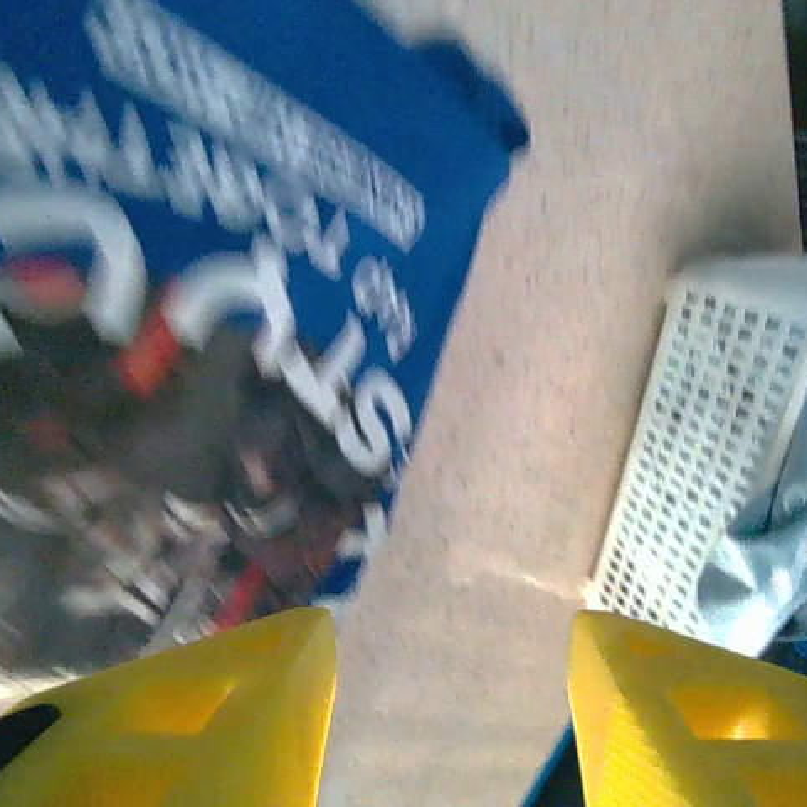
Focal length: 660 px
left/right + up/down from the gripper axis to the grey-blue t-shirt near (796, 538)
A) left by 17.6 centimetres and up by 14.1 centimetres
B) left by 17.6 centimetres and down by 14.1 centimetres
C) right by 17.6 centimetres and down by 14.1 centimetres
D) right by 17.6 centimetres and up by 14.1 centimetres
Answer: C
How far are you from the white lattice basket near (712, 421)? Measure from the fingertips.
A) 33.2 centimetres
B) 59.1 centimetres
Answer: A
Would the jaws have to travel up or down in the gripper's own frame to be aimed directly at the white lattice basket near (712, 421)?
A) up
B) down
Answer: B
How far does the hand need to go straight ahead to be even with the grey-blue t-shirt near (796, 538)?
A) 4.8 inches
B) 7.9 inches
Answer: B
